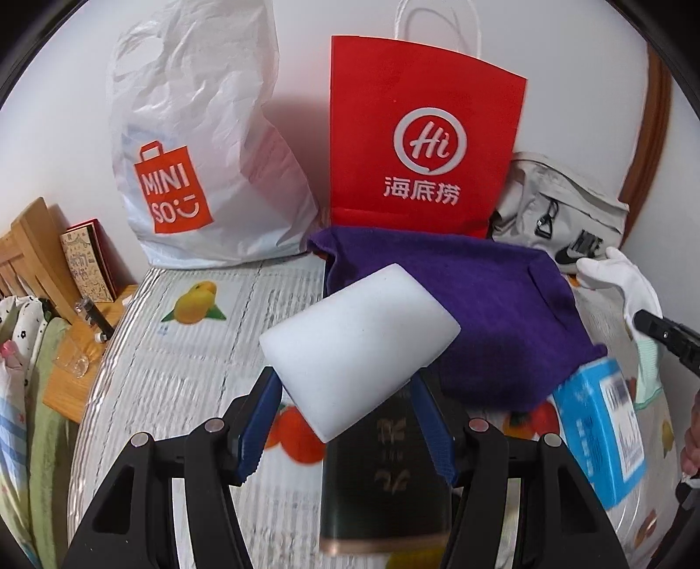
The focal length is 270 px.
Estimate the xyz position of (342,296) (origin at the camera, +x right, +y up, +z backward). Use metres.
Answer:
(-0.002, 0.004, -0.121)

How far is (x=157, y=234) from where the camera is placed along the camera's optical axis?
9.82 inches

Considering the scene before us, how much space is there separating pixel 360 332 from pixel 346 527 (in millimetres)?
112

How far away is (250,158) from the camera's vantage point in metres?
0.208

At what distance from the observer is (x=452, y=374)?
0.772 feet

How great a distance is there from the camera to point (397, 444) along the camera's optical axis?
0.145 m

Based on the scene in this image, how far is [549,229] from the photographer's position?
31.5cm

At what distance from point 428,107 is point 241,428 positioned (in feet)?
1.037

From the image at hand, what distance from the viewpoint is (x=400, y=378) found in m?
0.105

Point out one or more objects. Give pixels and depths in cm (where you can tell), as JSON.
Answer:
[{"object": "blue box", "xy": [599, 425]}, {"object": "red paper bag", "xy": [420, 131], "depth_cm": 24.5}, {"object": "glove", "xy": [621, 280]}, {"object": "white foam sponge block", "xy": [358, 345], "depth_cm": 10.9}, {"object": "dark box", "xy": [390, 481], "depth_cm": 13.0}, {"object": "white Miniso plastic bag", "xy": [197, 144], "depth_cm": 17.7}]

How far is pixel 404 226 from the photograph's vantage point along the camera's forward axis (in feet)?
1.121

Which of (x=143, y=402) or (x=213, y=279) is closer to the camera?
(x=143, y=402)

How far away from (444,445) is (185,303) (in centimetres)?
31.0

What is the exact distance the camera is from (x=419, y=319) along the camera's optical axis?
0.121 meters

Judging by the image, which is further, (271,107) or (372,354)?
(271,107)

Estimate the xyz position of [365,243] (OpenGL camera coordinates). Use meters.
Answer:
(0.025, 0.076, -0.330)

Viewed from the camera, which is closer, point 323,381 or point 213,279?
point 323,381

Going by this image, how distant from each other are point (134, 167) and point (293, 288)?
0.235m
